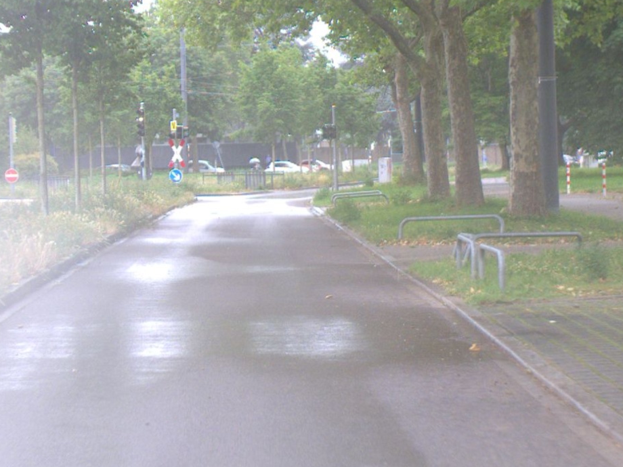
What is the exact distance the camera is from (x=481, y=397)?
47.0ft

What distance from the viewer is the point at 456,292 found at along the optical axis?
2380 centimetres

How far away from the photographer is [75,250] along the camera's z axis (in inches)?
1189

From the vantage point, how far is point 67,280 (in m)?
26.2

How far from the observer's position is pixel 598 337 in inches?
698

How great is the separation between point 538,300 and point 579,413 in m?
7.88

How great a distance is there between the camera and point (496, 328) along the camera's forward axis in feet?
63.3

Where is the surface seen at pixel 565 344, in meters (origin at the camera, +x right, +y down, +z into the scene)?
(1.88, 0.82, 17.35)

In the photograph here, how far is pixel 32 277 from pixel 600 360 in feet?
32.1

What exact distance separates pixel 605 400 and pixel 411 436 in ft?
6.52

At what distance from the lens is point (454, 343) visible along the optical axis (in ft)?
59.0

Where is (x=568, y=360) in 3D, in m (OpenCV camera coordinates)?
(1.80, 0.88, 16.38)

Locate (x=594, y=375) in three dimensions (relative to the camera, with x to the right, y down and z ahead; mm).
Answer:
(1866, 933, 15425)

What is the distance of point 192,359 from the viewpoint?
17157 mm

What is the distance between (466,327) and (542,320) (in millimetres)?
651

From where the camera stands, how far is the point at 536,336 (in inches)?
714

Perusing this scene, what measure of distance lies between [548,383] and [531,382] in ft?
0.96
